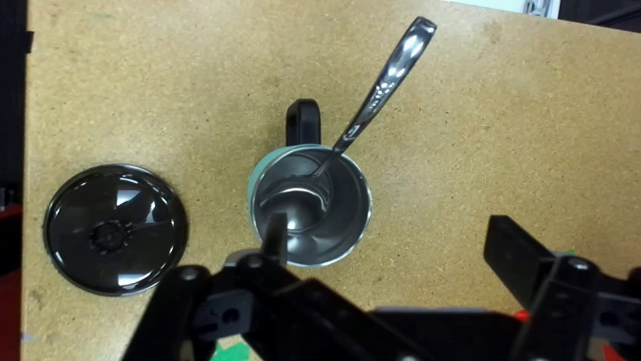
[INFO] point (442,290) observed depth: 416 millimeters.
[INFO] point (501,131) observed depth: 416 millimeters.
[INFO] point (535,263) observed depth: 126 millimeters.
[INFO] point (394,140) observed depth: 390 millimeters.
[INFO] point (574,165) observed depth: 440 millimeters.
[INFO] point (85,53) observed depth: 321 millimeters.
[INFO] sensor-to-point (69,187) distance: 320 millimeters.
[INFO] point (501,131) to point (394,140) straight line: 129 millimeters.
